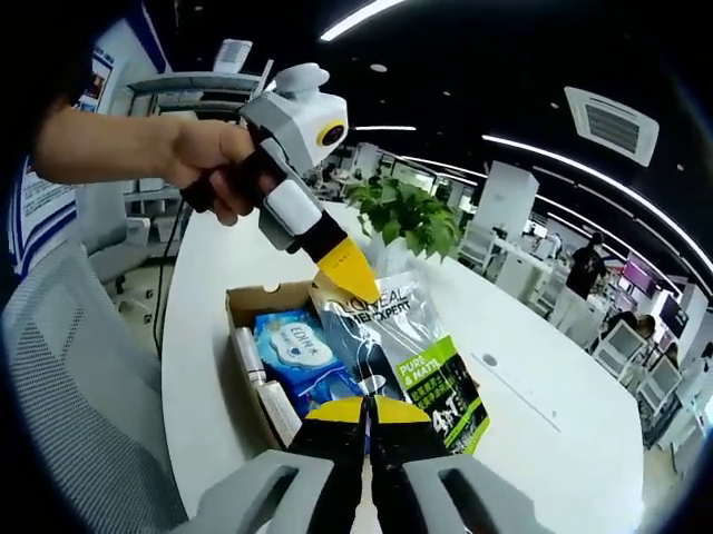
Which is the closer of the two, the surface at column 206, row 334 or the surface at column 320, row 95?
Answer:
Looks like the surface at column 320, row 95.
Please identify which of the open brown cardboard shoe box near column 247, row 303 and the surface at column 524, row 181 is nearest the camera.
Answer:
The open brown cardboard shoe box near column 247, row 303 is closer to the camera.
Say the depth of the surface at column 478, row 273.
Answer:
Depth: 316.0cm.
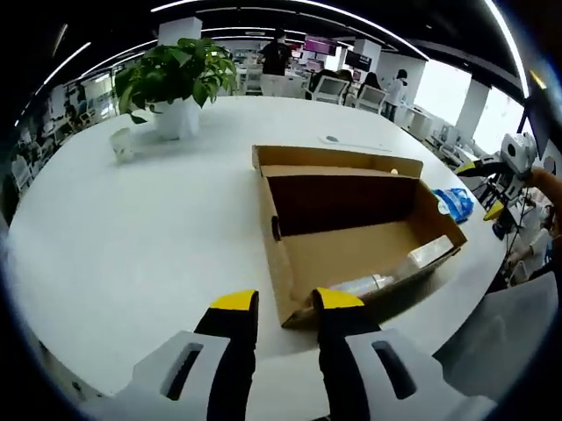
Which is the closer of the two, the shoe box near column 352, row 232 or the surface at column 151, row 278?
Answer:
Looks like the surface at column 151, row 278.
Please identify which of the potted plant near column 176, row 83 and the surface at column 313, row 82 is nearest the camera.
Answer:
The potted plant near column 176, row 83 is closer to the camera.
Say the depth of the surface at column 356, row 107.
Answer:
Depth: 273.8cm.
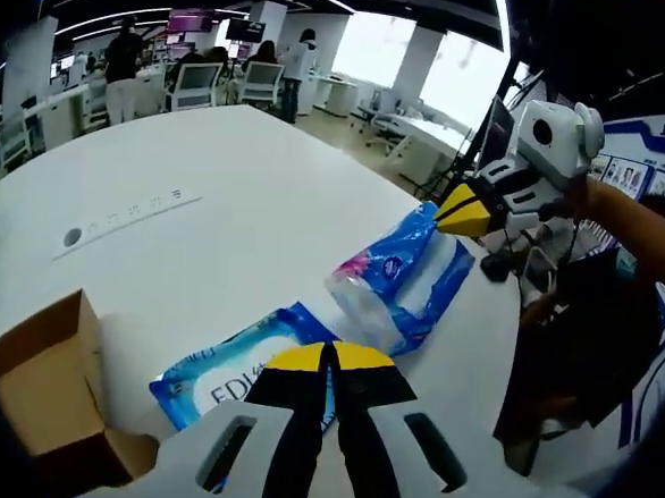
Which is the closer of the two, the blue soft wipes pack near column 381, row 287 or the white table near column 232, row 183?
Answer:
Looks like the blue soft wipes pack.
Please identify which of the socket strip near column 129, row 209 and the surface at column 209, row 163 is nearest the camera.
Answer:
The socket strip near column 129, row 209 is closer to the camera.
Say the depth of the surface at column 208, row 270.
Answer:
Depth: 26.6cm.
